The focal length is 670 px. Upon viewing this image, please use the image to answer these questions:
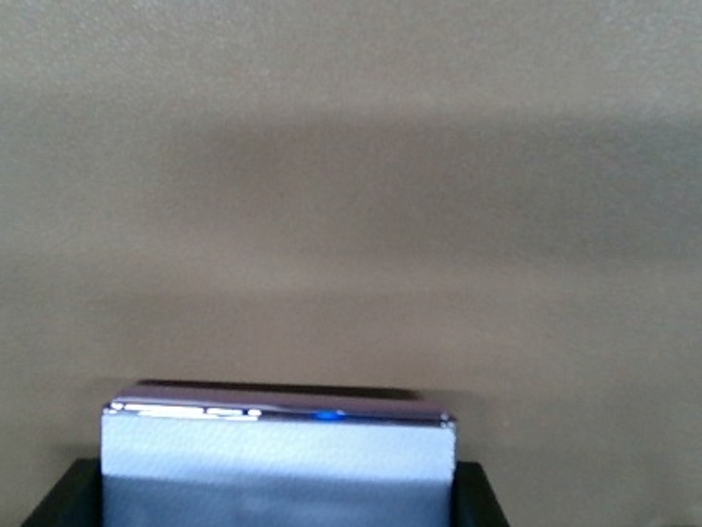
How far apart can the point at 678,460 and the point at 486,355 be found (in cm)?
5.4

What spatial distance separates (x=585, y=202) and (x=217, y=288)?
0.081 m

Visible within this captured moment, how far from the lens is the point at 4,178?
0.137 m

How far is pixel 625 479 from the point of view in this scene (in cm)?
16.1

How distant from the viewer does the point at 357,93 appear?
0.136 metres

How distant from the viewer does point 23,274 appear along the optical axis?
143mm

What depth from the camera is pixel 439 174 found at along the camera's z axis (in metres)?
0.140

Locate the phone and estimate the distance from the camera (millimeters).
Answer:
(276, 519), 135 millimeters

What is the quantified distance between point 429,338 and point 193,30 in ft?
0.270

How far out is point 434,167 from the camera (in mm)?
140

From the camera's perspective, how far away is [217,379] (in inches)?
5.95

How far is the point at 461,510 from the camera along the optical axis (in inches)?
5.27

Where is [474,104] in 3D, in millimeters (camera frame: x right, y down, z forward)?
(25, -33, 137)

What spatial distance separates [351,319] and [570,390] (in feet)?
0.174

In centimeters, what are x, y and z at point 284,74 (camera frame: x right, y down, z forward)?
(-1.4, -3.8, 13.4)
